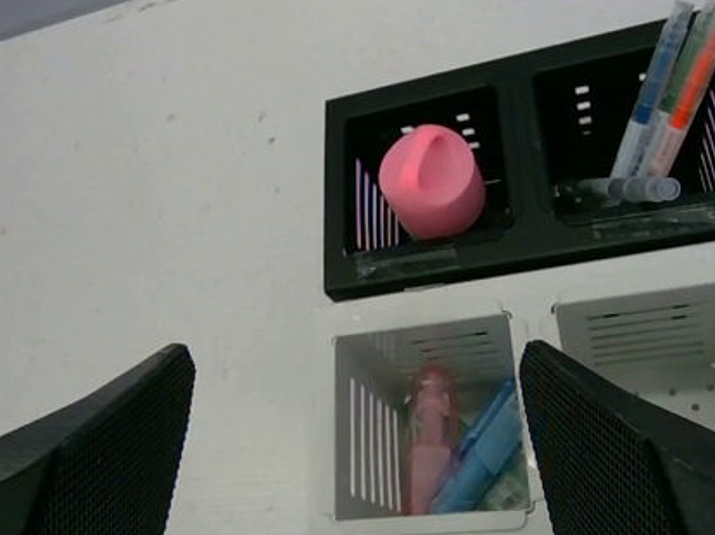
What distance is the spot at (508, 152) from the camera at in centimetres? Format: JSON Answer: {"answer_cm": 29.4}
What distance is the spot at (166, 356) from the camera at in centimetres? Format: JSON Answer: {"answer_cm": 13.6}
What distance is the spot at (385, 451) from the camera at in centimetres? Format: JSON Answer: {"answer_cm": 32.8}
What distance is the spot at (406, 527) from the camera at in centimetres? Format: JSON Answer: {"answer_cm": 24.6}
